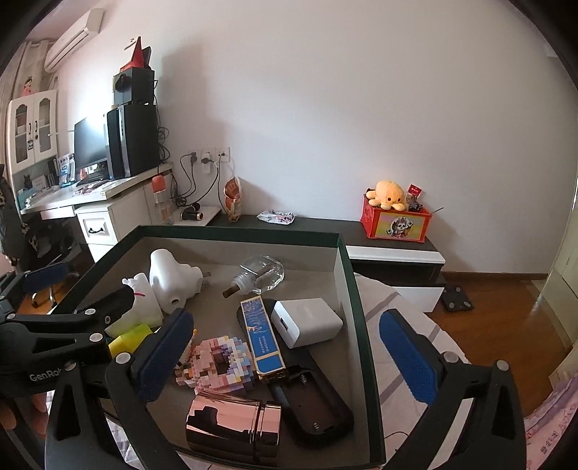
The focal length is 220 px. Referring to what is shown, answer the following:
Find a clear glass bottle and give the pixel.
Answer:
(262, 277)

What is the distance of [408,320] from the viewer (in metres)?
0.20

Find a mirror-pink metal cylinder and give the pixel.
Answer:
(235, 423)

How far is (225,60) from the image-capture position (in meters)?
0.82

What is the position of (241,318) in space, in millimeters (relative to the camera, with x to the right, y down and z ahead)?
(-40, 66, 198)

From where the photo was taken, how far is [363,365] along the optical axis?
0.12 meters

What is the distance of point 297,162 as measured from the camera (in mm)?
1075

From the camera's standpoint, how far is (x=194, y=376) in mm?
129

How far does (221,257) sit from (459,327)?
1.38 meters

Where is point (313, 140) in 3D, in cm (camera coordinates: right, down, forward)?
(14.2, -53.4, 100.9)

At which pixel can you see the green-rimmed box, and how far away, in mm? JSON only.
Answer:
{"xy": [358, 300], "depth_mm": 161}

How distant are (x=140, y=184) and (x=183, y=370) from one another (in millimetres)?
1066

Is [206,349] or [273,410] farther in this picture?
[206,349]

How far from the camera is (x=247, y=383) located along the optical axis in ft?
0.44

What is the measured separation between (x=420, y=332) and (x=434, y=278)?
3.087 ft

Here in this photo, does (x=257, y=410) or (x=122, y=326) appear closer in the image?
(x=257, y=410)

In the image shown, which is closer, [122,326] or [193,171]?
[122,326]

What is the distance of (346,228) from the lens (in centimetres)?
110.3

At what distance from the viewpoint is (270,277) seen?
0.794 feet

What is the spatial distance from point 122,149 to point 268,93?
29.91 inches

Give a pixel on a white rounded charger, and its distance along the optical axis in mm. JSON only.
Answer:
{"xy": [307, 325], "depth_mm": 164}

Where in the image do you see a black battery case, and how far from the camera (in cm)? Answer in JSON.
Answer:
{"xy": [314, 405], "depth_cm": 12.5}
